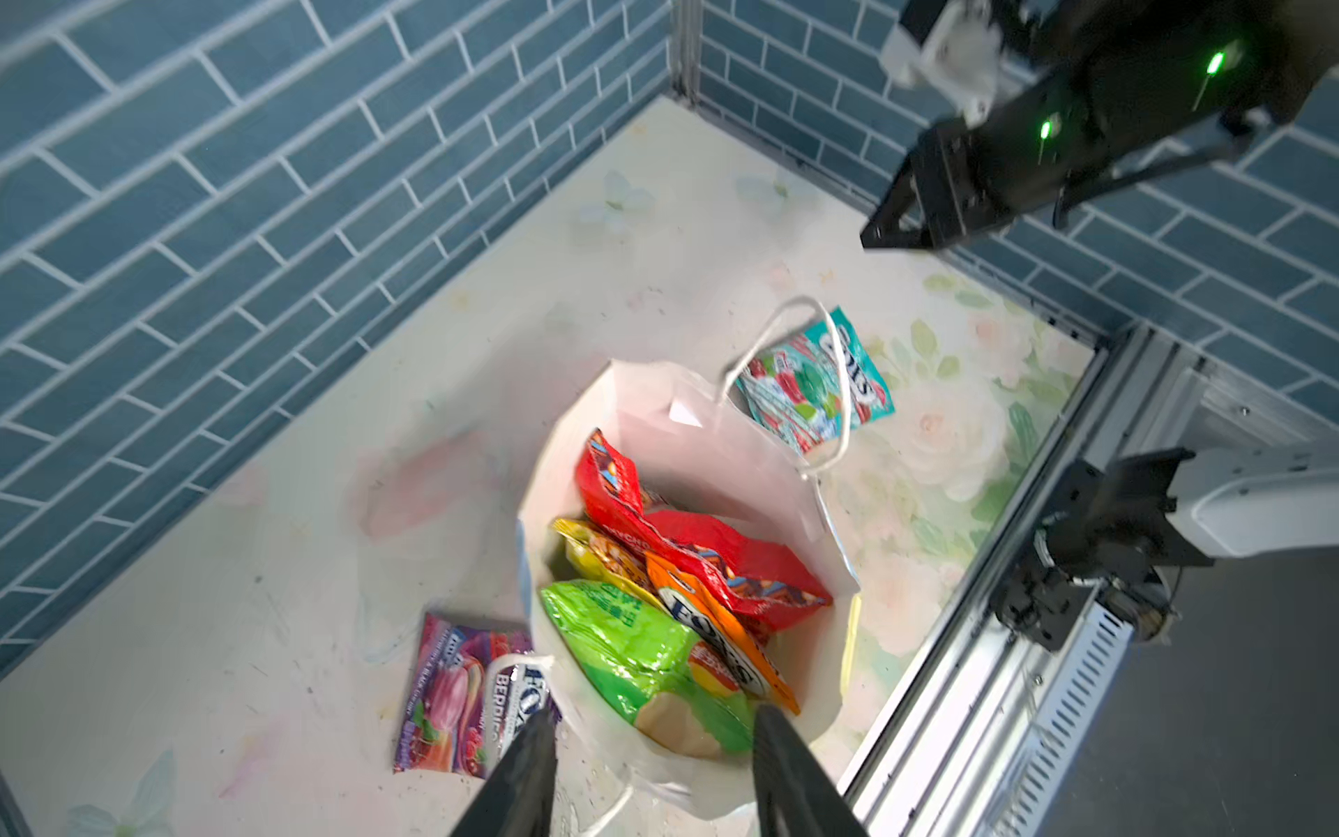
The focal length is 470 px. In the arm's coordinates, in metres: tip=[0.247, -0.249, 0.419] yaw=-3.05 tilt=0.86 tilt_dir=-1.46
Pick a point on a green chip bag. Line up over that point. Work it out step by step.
Green chip bag: pixel (637, 653)
Spot straight below the gripper: (651, 685)
Offset right in the image ≈ -0.010 m
Offset up in the image ≈ 0.018 m
Image right, in the arm's axes = (cos(yaw), sin(yaw)) = (cos(-3.05), sin(-3.05)) = (-0.996, -0.091)
Image up, in the arm's axes = (-sin(yaw), cos(yaw)) = (0.091, -0.996)
Move = offset right × image right + offset up × image up = -0.010 × (-0.996, -0.091) + 0.018 × (0.091, -0.996) = (0.012, -0.017) m
New position = tip + move = (0.247, -0.249) + (0.012, -0.017) = (0.259, -0.266) m
Distance to move = √(0.012² + (-0.017)²) = 0.021 m
Lined up to begin with (within 0.02 m)? 0.021 ≥ 0.02, so no
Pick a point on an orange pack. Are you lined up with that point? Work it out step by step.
Orange pack: pixel (717, 630)
Spot straight below the gripper: (651, 685)
Offset right in the image ≈ 0.044 m
Offset up in the image ≈ 0.032 m
Image right, in the arm's axes = (cos(yaw), sin(yaw)) = (cos(-3.05), sin(-3.05)) = (-0.996, -0.091)
Image up, in the arm's axes = (-sin(yaw), cos(yaw)) = (0.091, -0.996)
Move = offset right × image right + offset up × image up = 0.044 × (-0.996, -0.091) + 0.032 × (0.091, -0.996) = (-0.041, -0.036) m
New position = tip + move = (0.247, -0.249) + (-0.041, -0.036) = (0.206, -0.285) m
Distance to move = √((-0.041)² + (-0.036)²) = 0.055 m
Lined up (within 0.02 m)? 0.055 ≥ 0.02, so no
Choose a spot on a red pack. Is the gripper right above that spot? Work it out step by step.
Red pack: pixel (696, 536)
Spot straight below the gripper: (651, 685)
Offset right in the image ≈ 0.031 m
Offset up in the image ≈ 0.091 m
Image right, in the arm's axes = (cos(yaw), sin(yaw)) = (cos(-3.05), sin(-3.05)) = (-0.996, -0.091)
Image up, in the arm's axes = (-sin(yaw), cos(yaw)) = (0.091, -0.996)
Move = offset right × image right + offset up × image up = 0.031 × (-0.996, -0.091) + 0.091 × (0.091, -0.996) = (-0.023, -0.093) m
New position = tip + move = (0.247, -0.249) + (-0.023, -0.093) = (0.224, -0.342) m
Distance to move = √((-0.023)² + (-0.093)²) = 0.096 m
Lined up (within 0.02 m)? 0.096 ≥ 0.02, so no
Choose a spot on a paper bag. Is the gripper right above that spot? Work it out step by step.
Paper bag: pixel (696, 434)
Spot straight below the gripper: (651, 685)
Offset right in the image ≈ 0.032 m
Offset up in the image ≈ 0.156 m
Image right, in the arm's axes = (cos(yaw), sin(yaw)) = (cos(-3.05), sin(-3.05)) = (-0.996, -0.091)
Image up, in the arm's axes = (-sin(yaw), cos(yaw)) = (0.091, -0.996)
Move = offset right × image right + offset up × image up = 0.032 × (-0.996, -0.091) + 0.156 × (0.091, -0.996) = (-0.018, -0.158) m
New position = tip + move = (0.247, -0.249) + (-0.018, -0.158) = (0.229, -0.407) m
Distance to move = √((-0.018)² + (-0.158)²) = 0.159 m
Lined up (within 0.02 m)? 0.159 ≥ 0.02, so no
